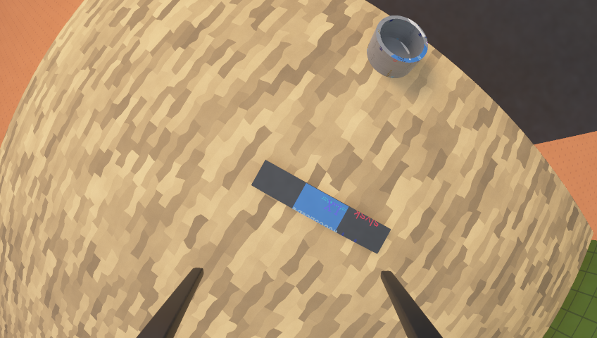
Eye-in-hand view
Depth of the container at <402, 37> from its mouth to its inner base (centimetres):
3.9
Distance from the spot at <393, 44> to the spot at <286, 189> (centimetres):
20.8
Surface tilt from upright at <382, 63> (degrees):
0
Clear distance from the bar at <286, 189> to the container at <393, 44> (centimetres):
14.7
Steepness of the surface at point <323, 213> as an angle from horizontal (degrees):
0
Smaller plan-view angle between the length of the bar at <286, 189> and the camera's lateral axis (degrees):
29
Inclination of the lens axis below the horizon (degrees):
86
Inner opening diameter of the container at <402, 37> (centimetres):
4.9
